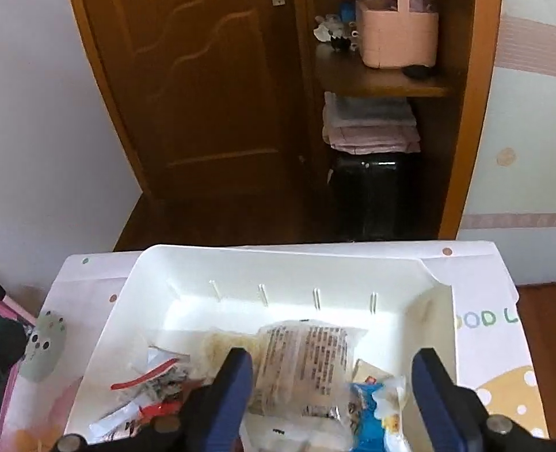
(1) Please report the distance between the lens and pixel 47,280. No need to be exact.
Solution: 102 cm from the camera.
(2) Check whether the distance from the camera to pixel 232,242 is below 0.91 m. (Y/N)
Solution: N
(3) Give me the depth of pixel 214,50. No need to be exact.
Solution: Close to 120 cm.
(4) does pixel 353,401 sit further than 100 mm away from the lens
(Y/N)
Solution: Y
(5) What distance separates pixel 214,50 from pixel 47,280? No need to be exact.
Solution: Roughly 100 cm.
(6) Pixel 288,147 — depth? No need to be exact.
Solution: It's roughly 149 cm from the lens.
